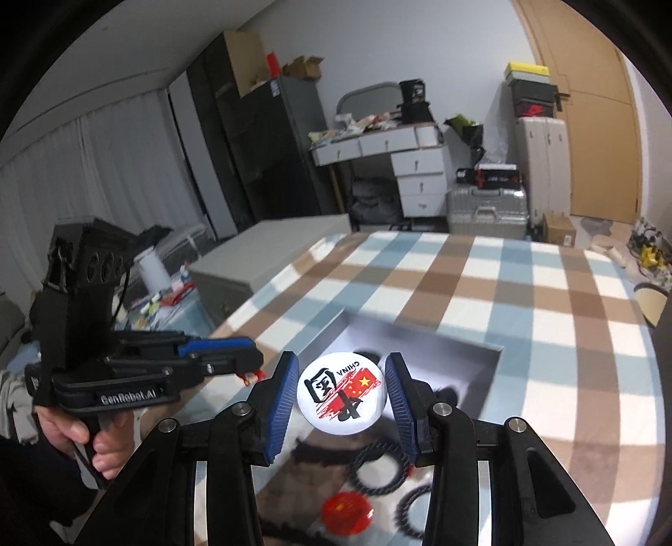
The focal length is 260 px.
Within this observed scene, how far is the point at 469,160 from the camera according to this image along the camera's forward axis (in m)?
1.58

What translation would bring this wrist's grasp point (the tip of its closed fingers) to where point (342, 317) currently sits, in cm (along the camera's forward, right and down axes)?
(17.1, -0.1, -0.7)

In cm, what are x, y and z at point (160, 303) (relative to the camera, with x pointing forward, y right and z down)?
(87.2, -74.9, 4.5)

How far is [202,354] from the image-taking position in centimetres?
14.1

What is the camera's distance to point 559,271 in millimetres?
332

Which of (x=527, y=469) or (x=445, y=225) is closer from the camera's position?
(x=527, y=469)

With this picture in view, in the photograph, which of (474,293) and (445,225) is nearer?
(474,293)

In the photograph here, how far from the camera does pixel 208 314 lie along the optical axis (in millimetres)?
862

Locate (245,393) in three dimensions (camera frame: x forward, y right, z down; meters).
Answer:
(0.305, -0.129, 0.133)

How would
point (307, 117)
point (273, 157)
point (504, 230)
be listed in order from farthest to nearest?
1. point (273, 157)
2. point (307, 117)
3. point (504, 230)

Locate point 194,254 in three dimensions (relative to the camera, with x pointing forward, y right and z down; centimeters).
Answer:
(156.5, -102.4, -25.7)

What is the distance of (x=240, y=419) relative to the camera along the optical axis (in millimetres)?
70

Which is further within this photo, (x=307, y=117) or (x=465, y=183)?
(x=307, y=117)

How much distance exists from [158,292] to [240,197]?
1845 mm

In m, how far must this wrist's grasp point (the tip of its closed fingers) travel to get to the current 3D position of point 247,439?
0.07

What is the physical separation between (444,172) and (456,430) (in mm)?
1691

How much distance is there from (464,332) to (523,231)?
1.23m

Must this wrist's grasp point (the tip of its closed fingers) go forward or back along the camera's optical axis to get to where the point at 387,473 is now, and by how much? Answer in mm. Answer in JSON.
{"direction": "forward", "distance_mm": 55}

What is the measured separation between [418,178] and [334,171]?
72.4 cm

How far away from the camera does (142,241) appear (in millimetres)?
1680

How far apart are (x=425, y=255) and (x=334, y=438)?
0.39 metres

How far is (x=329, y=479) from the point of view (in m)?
0.19

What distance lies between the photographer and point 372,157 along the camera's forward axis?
198.9 centimetres

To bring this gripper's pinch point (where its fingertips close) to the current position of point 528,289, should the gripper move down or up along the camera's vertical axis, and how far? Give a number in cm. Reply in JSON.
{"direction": "up", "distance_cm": 4.1}

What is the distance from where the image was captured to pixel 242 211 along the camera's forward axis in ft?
8.60

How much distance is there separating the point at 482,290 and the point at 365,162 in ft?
6.63

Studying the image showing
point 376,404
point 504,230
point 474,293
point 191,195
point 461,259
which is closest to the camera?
point 376,404
